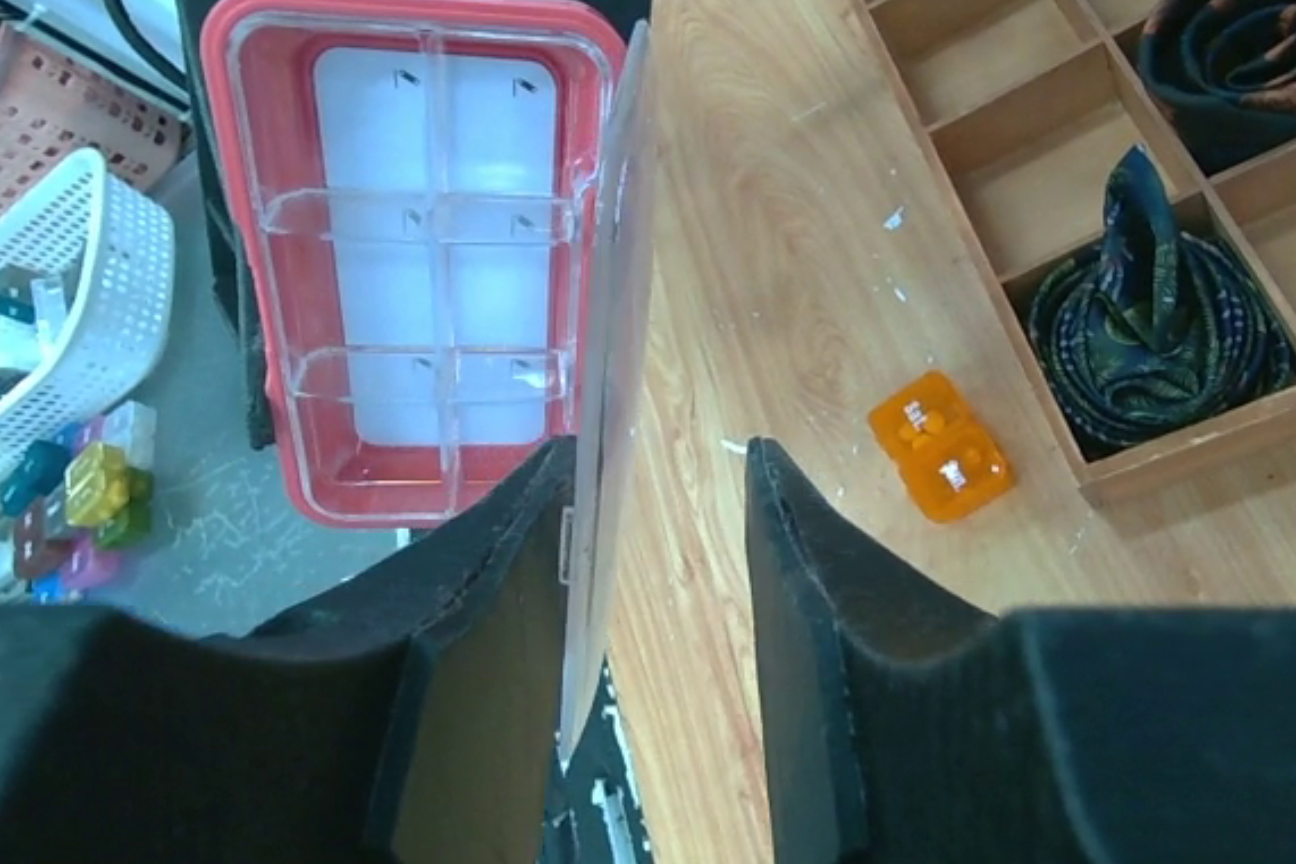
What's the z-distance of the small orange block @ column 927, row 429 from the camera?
Roughly 37.8 centimetres.
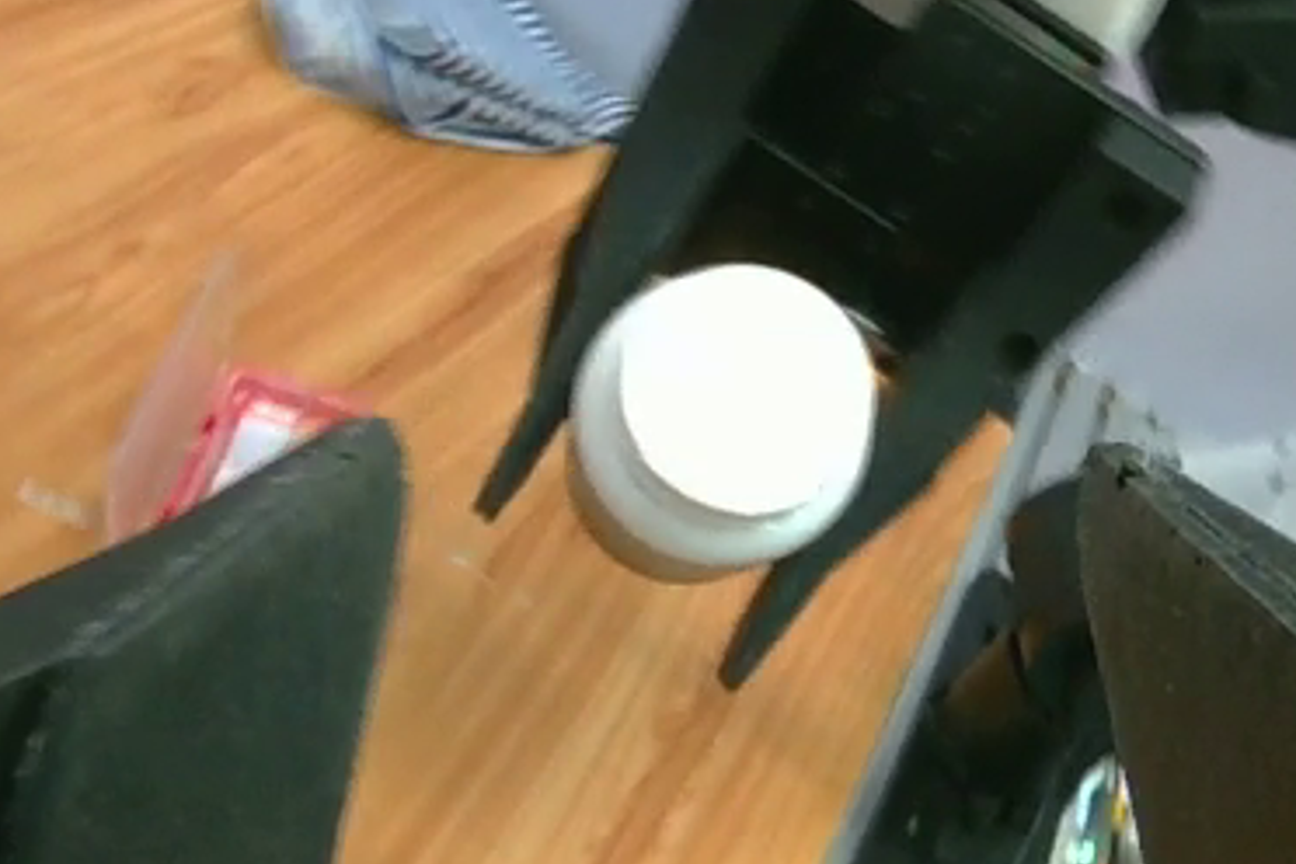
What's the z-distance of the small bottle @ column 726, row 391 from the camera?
Roughly 20.6 centimetres.
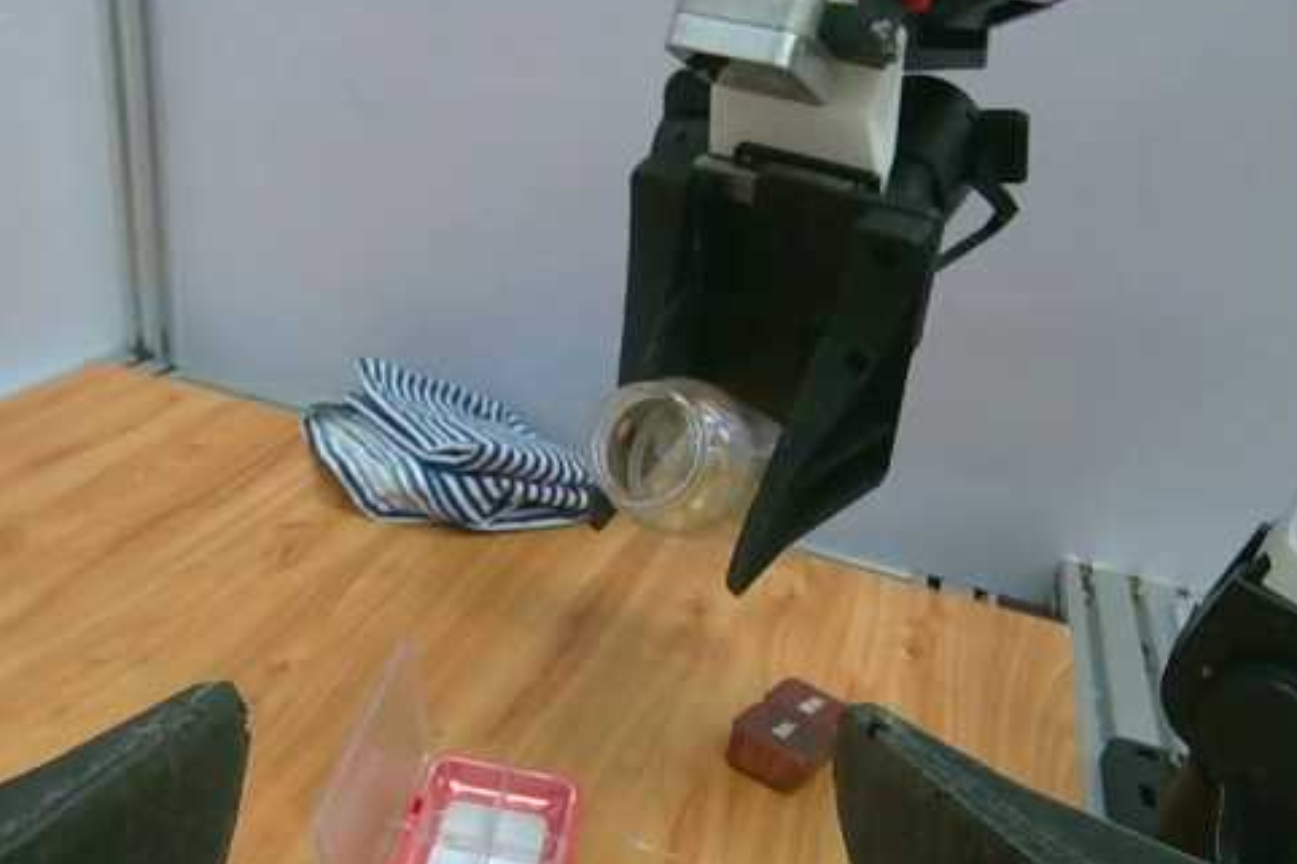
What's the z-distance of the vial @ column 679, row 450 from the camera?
Roughly 31.8 centimetres.
